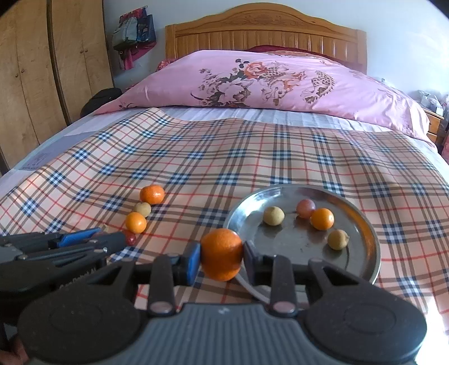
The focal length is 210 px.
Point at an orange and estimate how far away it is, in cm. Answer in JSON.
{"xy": [221, 254], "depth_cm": 13.3}
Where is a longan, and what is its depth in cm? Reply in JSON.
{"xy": [273, 215], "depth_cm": 28.7}
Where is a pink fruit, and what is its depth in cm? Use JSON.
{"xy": [305, 207], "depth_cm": 29.3}
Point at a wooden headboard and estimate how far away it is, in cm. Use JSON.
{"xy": [263, 30], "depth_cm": 145.1}
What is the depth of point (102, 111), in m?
0.972
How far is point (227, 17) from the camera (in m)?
1.435
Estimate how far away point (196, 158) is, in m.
0.485
